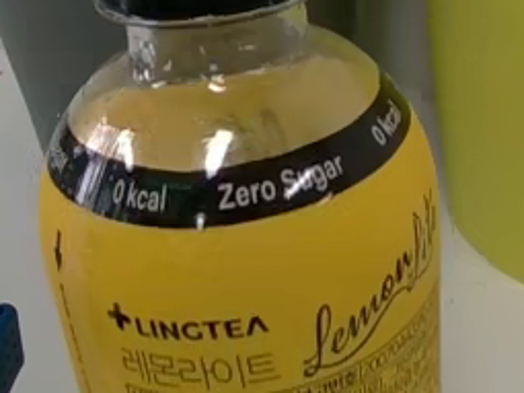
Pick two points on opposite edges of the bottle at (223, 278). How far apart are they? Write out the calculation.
Real span ≈ 5.7 cm
Opposite edges: (52, 280), (439, 276)
Span in pixels = √((439 - 52)² + (280 - 276)²) = 387 px
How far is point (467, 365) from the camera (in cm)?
29.0
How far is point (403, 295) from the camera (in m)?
0.11
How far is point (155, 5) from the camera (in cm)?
10.0
